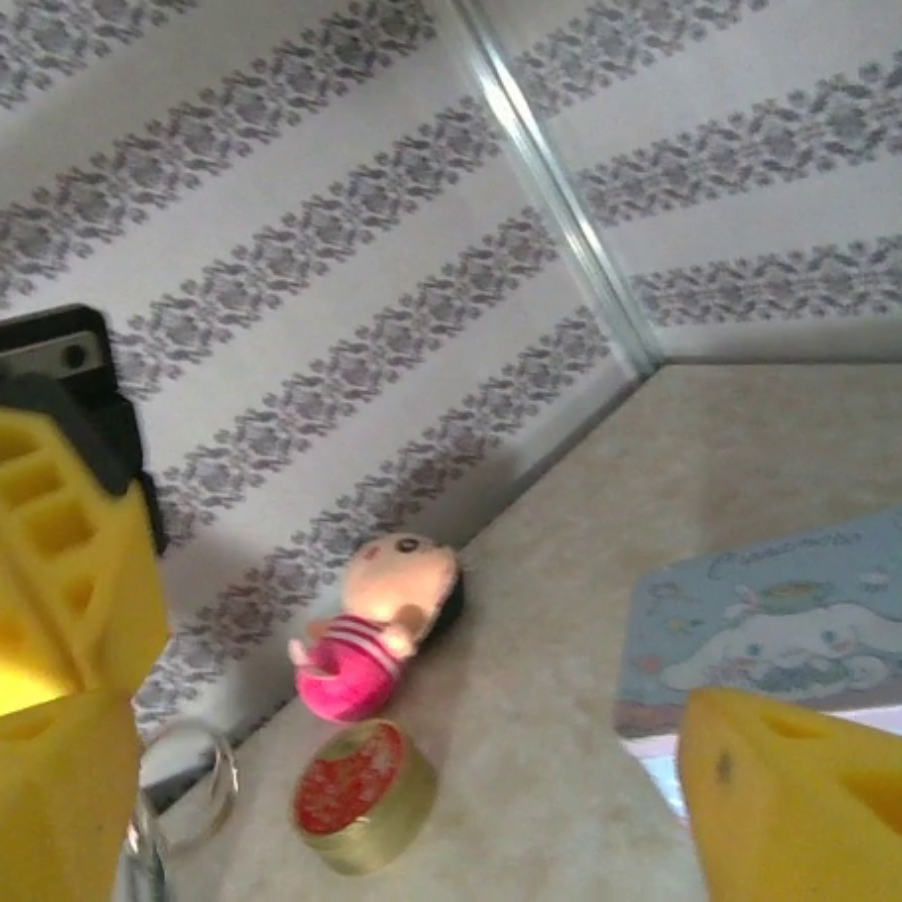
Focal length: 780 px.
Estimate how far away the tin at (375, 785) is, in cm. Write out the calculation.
Actual span ~ 9.3 cm
Edges: (312, 849), (415, 745)
Span in pixels = sqrt((415 - 312)**2 + (849 - 745)**2) = 146 px
Depth = focal length * actual span / span in pixels = 780 * 9.3 / 146 = 49.7 cm
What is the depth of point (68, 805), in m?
0.076
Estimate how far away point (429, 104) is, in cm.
81.9
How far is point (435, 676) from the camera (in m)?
0.648
